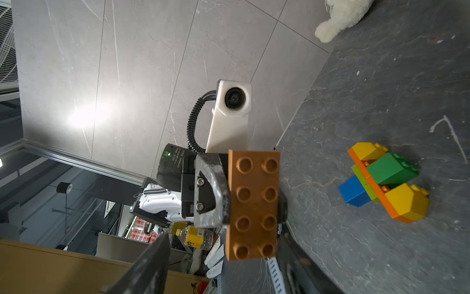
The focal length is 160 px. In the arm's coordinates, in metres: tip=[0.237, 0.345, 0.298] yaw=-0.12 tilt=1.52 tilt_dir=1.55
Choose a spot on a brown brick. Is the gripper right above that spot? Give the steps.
Brown brick: pixel (254, 203)
Going straight down, the gripper lands at: (238, 245)
Gap right in the image ~ 0.019 m
Gap up in the image ~ 0.014 m
Image right, in the arm's axes = (cos(yaw), sin(yaw)) = (cos(-0.12), sin(-0.12)) = (0.993, -0.120)
Image up, in the arm's axes = (-sin(yaw), cos(yaw)) = (0.120, 0.993)
Move = gap right * image right + gap up * image up = 0.019 * (0.993, -0.120) + 0.014 * (0.120, 0.993) = (0.021, 0.012) m
New position = tip + move = (0.237, 0.345) + (0.021, 0.012) = (0.258, 0.357) m
Distance to move = sqrt(0.021**2 + 0.012**2) = 0.024 m
Lined up (within 0.02 m)? 0.024 >= 0.02, so no
